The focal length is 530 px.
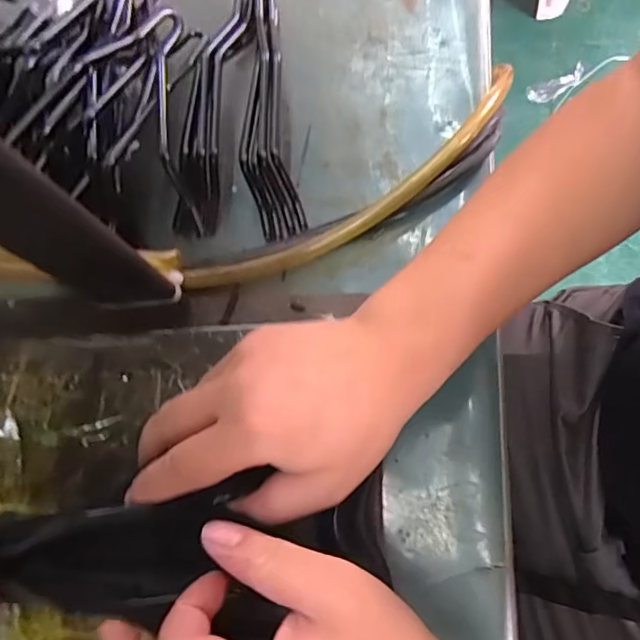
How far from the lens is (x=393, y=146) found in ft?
1.447

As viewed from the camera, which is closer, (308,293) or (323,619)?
(323,619)

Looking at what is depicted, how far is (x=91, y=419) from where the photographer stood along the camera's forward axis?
0.383 m

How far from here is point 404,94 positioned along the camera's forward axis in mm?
450

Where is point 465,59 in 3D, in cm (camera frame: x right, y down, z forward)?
(12.4, -21.5, 45.4)

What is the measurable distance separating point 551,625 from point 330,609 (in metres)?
0.348

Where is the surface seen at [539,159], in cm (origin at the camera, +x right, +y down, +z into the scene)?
(12.8, -9.2, 30.1)

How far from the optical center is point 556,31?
4.256 ft

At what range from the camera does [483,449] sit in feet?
1.197

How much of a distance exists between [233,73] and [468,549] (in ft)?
1.363

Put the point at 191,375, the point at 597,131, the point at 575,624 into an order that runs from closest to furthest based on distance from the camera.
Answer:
1. the point at 597,131
2. the point at 191,375
3. the point at 575,624

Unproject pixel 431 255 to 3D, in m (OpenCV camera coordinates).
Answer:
(0.062, -0.034, 0.289)

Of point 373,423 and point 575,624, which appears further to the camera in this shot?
point 575,624

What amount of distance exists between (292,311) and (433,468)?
15.4cm

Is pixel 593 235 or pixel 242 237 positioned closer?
pixel 593 235

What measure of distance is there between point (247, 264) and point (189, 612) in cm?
24.1

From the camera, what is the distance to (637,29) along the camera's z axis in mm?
1263

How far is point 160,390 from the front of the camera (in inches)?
14.92

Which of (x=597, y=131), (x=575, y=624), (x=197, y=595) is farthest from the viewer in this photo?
(x=575, y=624)

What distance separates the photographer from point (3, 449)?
1.269 feet

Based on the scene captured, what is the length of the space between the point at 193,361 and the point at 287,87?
0.237 m

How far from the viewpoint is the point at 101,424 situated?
1.246 ft

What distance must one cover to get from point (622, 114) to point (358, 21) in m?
0.276
